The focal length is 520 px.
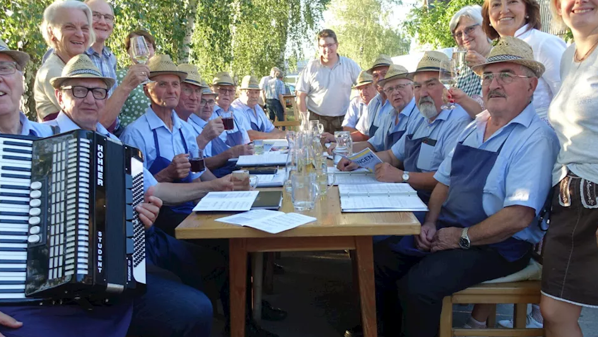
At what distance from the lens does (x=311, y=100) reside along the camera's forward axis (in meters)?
7.52

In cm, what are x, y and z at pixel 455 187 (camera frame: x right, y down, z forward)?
(82, 10, 274)

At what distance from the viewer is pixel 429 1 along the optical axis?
2677 centimetres

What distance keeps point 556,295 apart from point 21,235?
6.88 ft

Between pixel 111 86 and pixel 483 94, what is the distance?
1.92 m

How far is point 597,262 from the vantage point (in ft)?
6.79

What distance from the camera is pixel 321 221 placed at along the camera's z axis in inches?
88.5

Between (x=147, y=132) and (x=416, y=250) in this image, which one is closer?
(x=416, y=250)

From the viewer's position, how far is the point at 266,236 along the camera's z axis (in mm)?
2233

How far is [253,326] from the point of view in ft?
10.5

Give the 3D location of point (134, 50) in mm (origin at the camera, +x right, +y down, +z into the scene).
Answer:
(-1058, -760, 3330)

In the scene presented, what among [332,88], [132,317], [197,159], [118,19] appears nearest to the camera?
[132,317]

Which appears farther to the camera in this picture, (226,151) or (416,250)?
(226,151)

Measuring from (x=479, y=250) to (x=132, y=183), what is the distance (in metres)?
1.63

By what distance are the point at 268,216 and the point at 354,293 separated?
1738 mm

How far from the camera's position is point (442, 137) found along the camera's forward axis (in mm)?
3435

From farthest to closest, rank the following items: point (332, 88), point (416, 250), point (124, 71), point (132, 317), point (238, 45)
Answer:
point (238, 45), point (332, 88), point (124, 71), point (416, 250), point (132, 317)

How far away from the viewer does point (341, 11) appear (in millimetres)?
32876

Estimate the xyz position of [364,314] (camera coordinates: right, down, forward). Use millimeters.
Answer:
(311, 698, 2474)

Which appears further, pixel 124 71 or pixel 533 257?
pixel 124 71

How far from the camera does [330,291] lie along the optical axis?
13.1 ft

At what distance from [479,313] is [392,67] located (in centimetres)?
222

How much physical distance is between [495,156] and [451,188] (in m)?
0.32
